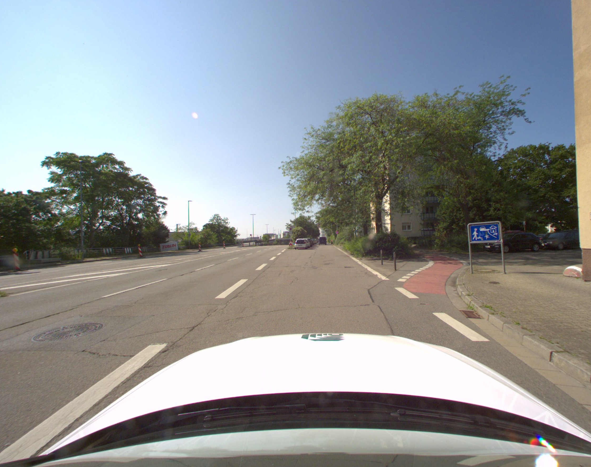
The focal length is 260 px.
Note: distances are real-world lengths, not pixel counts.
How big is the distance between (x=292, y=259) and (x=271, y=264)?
9.54 feet

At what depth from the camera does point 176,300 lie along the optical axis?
256 inches

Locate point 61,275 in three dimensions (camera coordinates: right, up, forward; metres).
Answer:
(-10.67, -1.91, 12.87)

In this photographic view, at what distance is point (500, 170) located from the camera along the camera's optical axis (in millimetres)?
30628

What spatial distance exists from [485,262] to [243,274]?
12.7 meters

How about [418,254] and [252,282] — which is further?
[418,254]

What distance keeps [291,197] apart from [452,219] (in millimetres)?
23944

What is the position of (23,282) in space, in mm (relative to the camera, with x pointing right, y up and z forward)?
(-10243, -1840, 10742)

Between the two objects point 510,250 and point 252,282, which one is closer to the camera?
point 252,282

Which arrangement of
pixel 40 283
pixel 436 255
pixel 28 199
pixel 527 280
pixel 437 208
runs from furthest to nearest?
pixel 437 208
pixel 28 199
pixel 436 255
pixel 40 283
pixel 527 280

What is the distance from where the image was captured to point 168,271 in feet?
41.8

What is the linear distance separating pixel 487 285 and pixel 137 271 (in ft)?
47.1

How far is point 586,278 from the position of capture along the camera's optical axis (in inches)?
238

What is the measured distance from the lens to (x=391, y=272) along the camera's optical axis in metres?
10.2

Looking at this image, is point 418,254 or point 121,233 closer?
point 418,254

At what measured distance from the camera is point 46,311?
587 centimetres

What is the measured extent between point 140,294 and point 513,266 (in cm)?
1440

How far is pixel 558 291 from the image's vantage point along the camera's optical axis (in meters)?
5.28

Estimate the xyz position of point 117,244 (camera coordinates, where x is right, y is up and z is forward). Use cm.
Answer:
(-2523, -155, 3938)

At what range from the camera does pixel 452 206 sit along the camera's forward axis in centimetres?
3243

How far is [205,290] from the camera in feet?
25.4

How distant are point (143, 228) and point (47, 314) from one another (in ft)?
150

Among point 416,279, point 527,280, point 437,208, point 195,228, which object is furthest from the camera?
point 195,228
